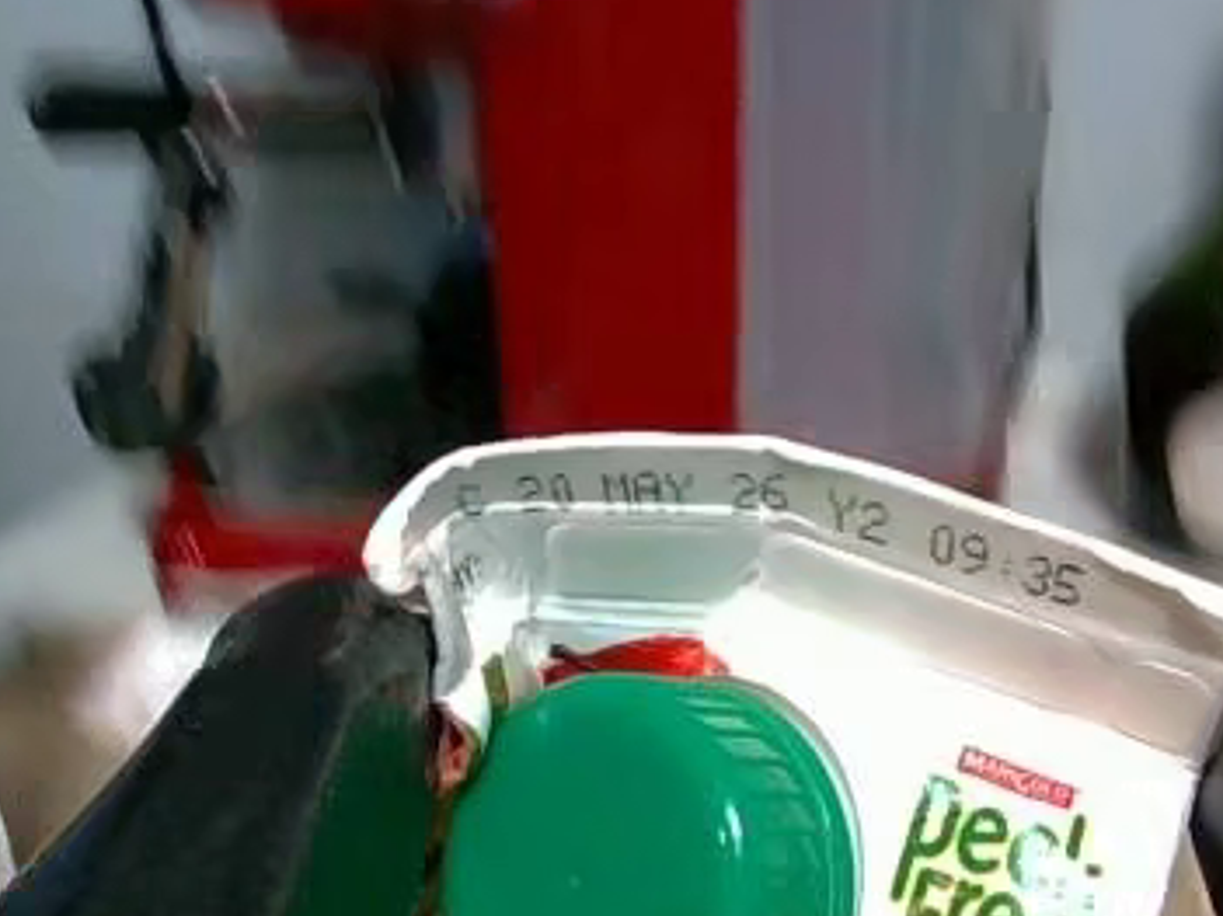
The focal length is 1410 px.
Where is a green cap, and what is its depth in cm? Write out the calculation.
Location: (642, 886)
Edge pixels: (440, 891), (858, 891)
Size in pixels = 858 − 440 = 418 px
Real size ≈ 2.6 cm
Distance from the camera = focal length × real size / size in pixels = 1410 × 2.6 / 418 = 8.8 cm
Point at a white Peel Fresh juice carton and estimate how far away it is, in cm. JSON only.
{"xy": [1001, 886], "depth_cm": 9.0}
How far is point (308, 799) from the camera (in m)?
0.067
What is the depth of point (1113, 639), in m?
0.091
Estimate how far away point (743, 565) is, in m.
0.100
